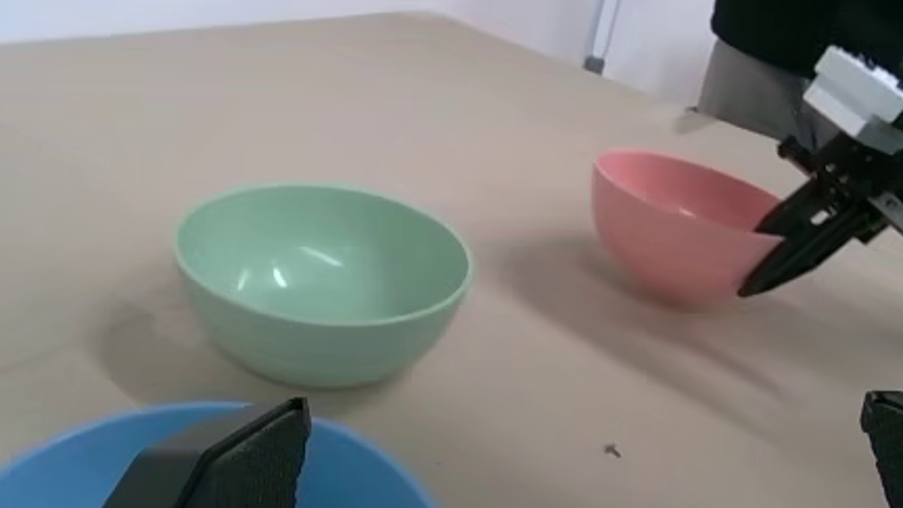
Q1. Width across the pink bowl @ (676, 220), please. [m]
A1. Edge to edge, the pink bowl @ (676, 220) spans 0.099 metres.

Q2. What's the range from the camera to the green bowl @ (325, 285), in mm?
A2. Measured from the camera, the green bowl @ (325, 285) is 414 millimetres away.

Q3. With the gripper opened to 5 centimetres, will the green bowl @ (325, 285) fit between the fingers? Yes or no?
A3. no

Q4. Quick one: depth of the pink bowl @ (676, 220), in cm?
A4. In camera coordinates, the pink bowl @ (676, 220) has a depth of 44.2 centimetres.

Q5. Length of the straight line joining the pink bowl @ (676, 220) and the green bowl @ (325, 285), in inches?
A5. A string stretched from the pink bowl @ (676, 220) to the green bowl @ (325, 285) would measure 7.4 inches.

